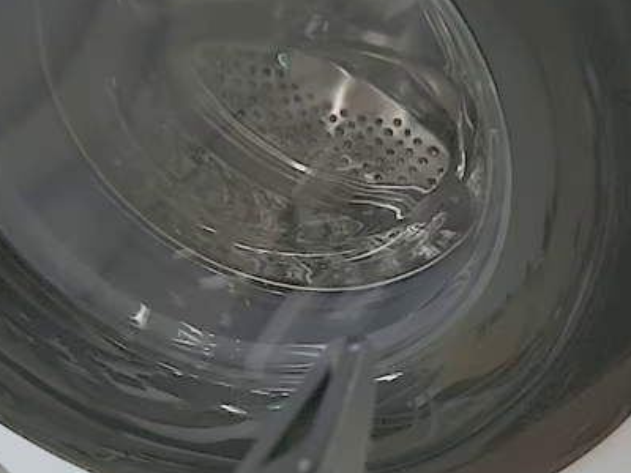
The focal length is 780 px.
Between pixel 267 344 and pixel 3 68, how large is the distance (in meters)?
0.210

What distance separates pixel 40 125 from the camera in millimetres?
500

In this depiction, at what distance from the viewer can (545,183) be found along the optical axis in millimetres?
361

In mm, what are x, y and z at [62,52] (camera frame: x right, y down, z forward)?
(-132, -98, 475)

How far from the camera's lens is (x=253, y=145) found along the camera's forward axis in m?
0.493

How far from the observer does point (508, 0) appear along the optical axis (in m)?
0.319

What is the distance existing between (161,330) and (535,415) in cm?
24.7

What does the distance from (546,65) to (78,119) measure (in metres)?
0.288

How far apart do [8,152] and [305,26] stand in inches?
7.41

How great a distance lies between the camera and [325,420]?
0.097m

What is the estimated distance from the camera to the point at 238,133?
1.606ft

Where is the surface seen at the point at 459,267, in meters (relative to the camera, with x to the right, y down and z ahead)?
(0.080, 0.016, 0.442)

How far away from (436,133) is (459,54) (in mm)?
77

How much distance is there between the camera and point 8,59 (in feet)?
1.551

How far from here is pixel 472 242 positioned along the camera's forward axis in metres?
0.431

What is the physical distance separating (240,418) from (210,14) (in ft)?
0.799

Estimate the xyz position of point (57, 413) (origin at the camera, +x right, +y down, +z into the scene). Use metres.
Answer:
(-0.162, 0.115, 0.543)

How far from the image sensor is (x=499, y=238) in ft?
1.313
